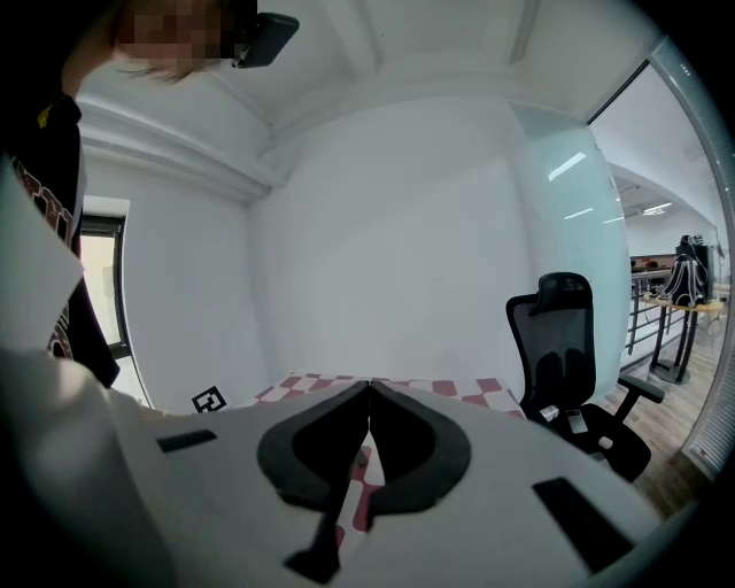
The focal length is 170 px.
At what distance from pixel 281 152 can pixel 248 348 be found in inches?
72.23

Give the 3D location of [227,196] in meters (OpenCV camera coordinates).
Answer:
(-1.246, -0.852, 1.161)

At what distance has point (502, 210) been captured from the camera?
86.7 cm

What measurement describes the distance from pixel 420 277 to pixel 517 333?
24.08 inches

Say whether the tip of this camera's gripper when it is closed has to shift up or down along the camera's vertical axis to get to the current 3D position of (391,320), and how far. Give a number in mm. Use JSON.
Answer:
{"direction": "down", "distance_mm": 129}

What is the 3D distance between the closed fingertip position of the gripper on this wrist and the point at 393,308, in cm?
102.5

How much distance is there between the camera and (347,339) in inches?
48.35

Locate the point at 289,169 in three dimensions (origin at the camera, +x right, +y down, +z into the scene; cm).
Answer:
(-68.4, -107.2, 123.3)

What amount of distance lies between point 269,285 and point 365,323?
907 mm

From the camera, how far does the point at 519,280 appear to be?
2.899 ft

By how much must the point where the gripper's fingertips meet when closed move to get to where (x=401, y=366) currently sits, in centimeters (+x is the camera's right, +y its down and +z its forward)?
(22.9, 45.8, 103.6)

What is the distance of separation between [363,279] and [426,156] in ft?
3.089

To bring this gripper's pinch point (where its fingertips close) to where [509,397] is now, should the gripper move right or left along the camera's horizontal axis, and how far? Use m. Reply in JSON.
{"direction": "right", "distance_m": 0.390}

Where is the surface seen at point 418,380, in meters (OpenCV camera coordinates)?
(0.167, 0.295, 0.540)

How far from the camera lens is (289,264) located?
130.0 cm

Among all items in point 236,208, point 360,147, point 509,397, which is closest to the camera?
point 509,397

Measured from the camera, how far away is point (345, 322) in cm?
121.9

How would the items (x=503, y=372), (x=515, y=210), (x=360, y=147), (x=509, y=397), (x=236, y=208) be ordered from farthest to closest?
(x=236, y=208) → (x=360, y=147) → (x=503, y=372) → (x=515, y=210) → (x=509, y=397)

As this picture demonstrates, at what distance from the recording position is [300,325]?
1329 mm

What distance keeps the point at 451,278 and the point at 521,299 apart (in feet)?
1.388

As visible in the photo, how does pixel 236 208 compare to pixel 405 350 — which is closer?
pixel 405 350

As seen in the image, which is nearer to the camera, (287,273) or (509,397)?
(509,397)

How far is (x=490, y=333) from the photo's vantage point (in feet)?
3.159

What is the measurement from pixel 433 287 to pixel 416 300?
133 millimetres

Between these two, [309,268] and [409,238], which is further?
[309,268]

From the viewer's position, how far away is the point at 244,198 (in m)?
1.273

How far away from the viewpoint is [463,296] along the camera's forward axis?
0.992 metres
